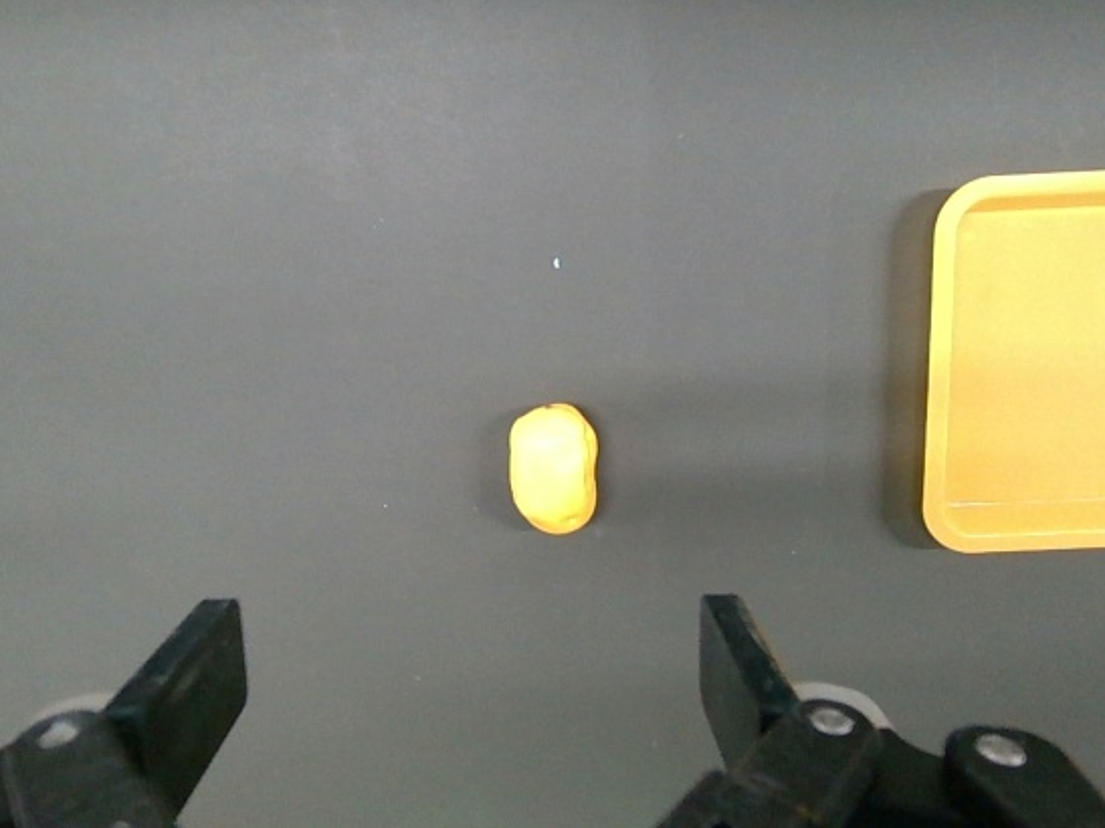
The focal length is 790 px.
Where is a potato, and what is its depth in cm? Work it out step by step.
Pixel: (554, 467)
Edge pixels: (553, 402), (553, 534)
Size in pixels = 534 - 402 = 132 px
True size: about 9.6 cm
Depth = focal length * true size / size in pixels = 790 * 9.6 / 132 = 57.5 cm
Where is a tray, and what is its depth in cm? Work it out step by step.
Pixel: (1053, 364)
Edge pixels: (1042, 174), (1042, 550)
Size in pixels = 550 - 174 = 376 px
True size: about 26.3 cm
Depth = focal length * true size / size in pixels = 790 * 26.3 / 376 = 55.3 cm
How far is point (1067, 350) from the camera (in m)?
0.550
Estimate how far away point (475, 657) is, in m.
0.616
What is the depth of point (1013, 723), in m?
0.614
